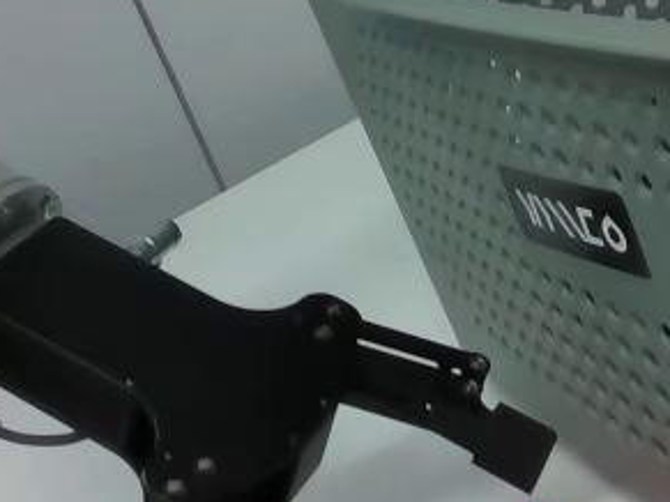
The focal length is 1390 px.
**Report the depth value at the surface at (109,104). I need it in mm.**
803

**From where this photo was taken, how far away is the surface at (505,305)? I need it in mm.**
401

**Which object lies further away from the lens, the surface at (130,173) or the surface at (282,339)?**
surface at (130,173)

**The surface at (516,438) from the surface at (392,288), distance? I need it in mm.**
194

